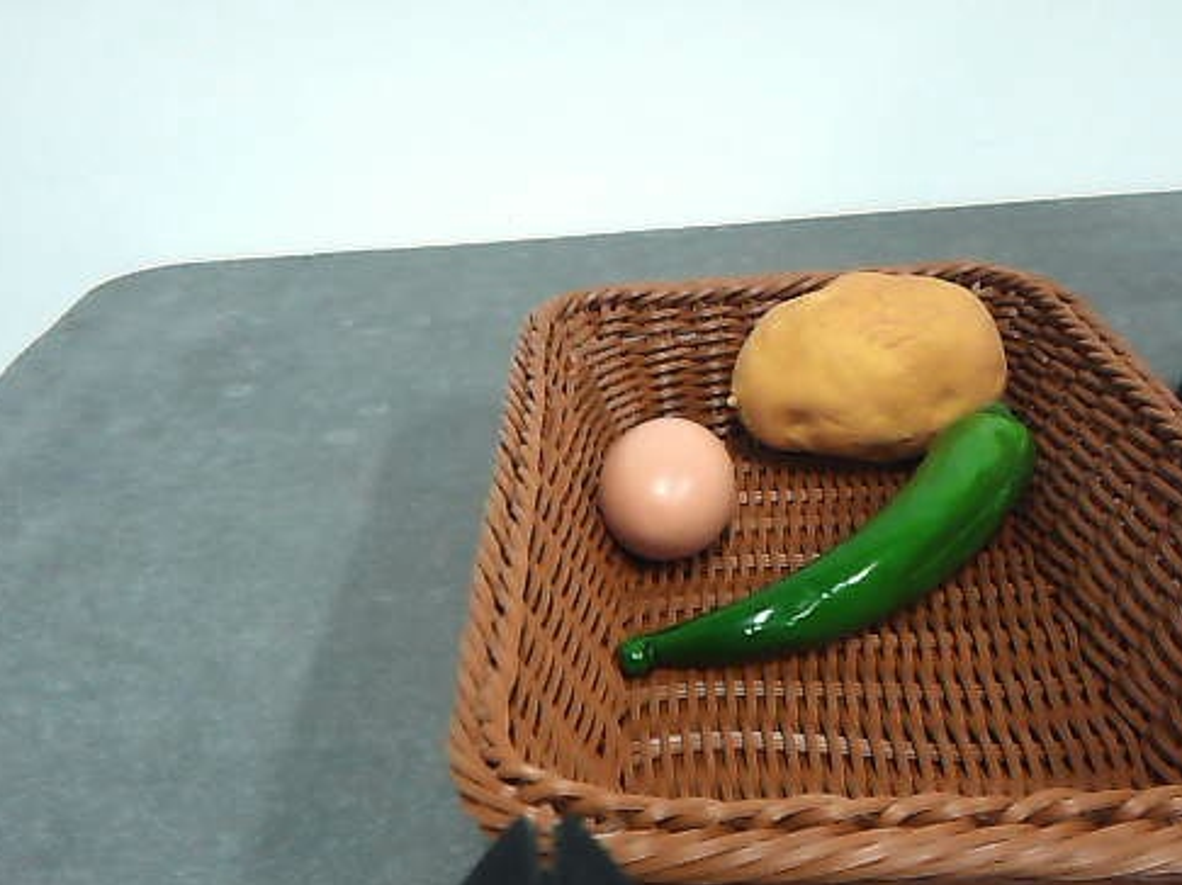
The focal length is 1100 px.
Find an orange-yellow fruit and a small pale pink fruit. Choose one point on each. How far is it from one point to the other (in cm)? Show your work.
Orange-yellow fruit: pixel (871, 358), depth: about 36.3 cm
Small pale pink fruit: pixel (667, 482), depth: about 33.7 cm
Difference across the image: about 8.2 cm
Depth difference = 36.3 - 33.7 = 2.6 cm
Straight-line distance = sqrt(difference across the image^2 + depth difference^2) = sqrt(8.2^2 + 2.6^2) = 8.6 cm
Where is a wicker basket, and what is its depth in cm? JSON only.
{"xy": [896, 842], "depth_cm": 19.2}
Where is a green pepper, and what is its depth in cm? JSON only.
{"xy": [845, 577], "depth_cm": 30.9}
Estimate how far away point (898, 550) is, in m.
0.316
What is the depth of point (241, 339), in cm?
60.0
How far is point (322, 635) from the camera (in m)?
0.359
